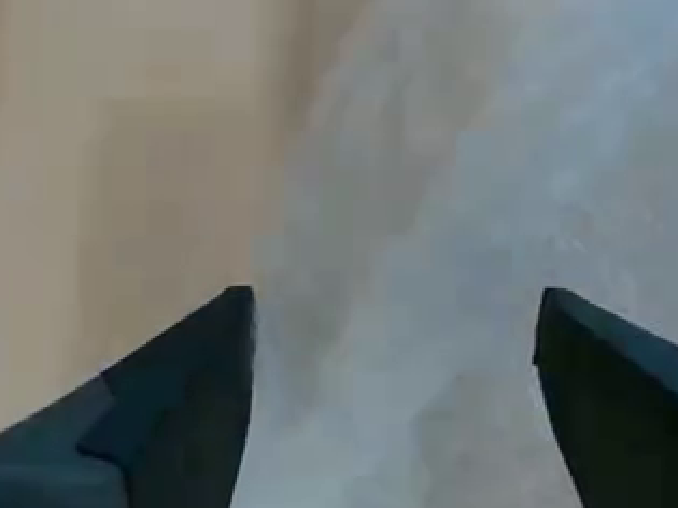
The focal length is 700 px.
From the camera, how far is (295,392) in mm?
163

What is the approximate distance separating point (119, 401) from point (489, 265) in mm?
107

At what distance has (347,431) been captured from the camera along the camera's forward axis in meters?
0.16

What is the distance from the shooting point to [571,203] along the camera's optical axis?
159mm

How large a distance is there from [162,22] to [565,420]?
14.0cm

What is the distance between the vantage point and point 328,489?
16.0 centimetres

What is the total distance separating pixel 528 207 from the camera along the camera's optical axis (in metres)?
0.16

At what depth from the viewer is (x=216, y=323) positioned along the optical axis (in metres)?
0.09

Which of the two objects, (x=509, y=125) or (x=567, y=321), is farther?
(x=509, y=125)

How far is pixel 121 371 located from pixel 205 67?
0.12m

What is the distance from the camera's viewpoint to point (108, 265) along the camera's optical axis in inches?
6.82

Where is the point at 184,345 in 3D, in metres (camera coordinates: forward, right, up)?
(0.084, -0.018, -0.011)

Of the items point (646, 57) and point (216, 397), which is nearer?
point (216, 397)

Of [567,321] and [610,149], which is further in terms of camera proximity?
[610,149]

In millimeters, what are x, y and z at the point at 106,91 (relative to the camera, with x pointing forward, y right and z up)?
(179, -60, 42)

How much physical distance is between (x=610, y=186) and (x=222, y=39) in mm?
102

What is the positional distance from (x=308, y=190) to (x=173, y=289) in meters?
0.04

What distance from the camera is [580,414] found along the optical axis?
0.09 m

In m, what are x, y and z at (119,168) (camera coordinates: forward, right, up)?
(0.176, -0.055, 0.022)

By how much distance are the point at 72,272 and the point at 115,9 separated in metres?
0.07

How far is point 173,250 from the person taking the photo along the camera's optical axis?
172mm
